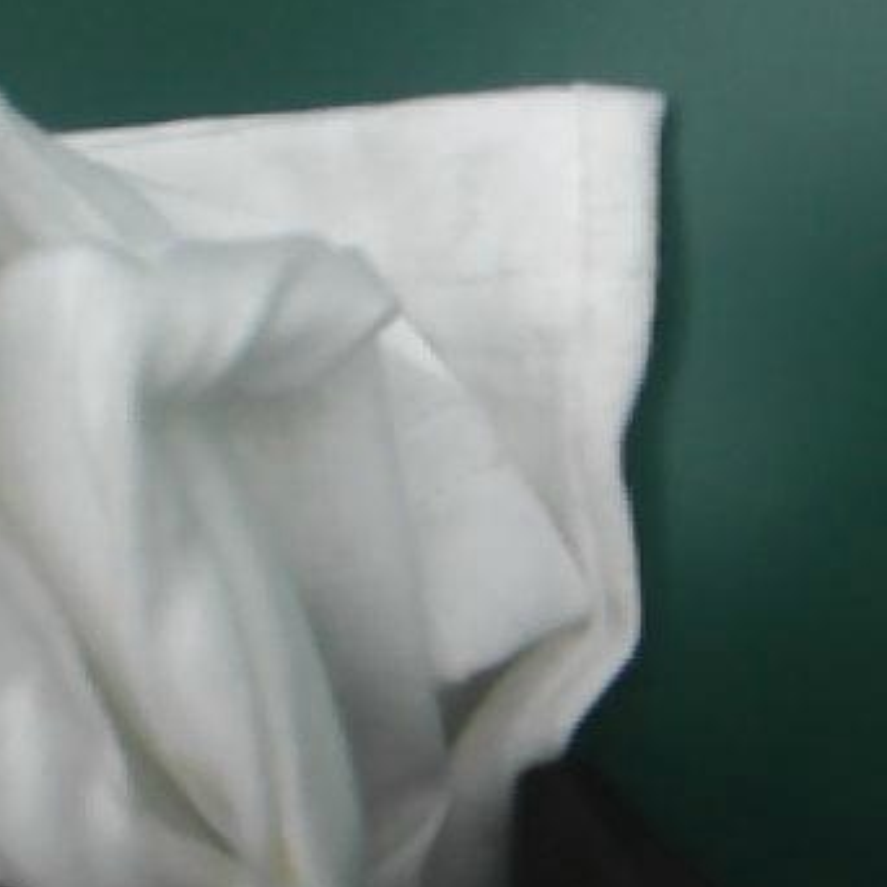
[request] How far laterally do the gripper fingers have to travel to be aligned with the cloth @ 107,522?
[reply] Around 0.015 meters to the left.
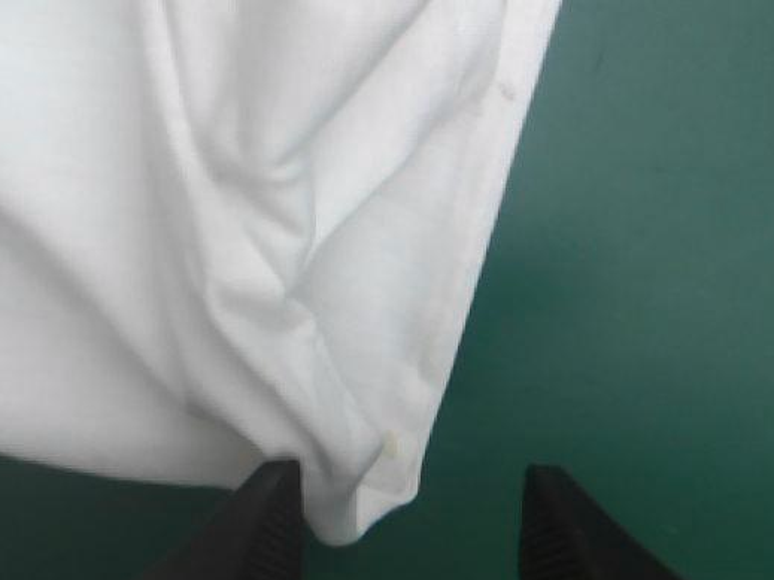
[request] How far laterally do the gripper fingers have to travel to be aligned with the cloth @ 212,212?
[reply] Around 0.033 meters to the left.
